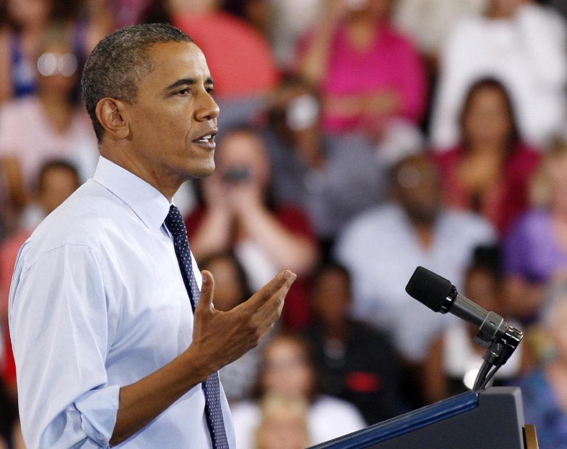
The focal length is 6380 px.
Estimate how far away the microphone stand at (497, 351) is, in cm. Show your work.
Edges: (513, 326), (472, 391)
Actual span across the line of sight ~ 10.5 cm
Apparent span = sqrt((513 - 472)**2 + (391 - 326)**2) = 77 px
Distance = focal length * actual span / apparent span = 6380 * 10.5 / 77 = 870.0 cm
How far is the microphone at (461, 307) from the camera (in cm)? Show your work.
Edges: (410, 277), (507, 333)
Actual span across the line of sight ~ 15.3 cm
Apparent span = sqrt((507 - 410)**2 + (333 - 277)**2) = 112 px
Distance = focal length * actual span / apparent span = 6380 * 15.3 / 112 = 871.6 cm
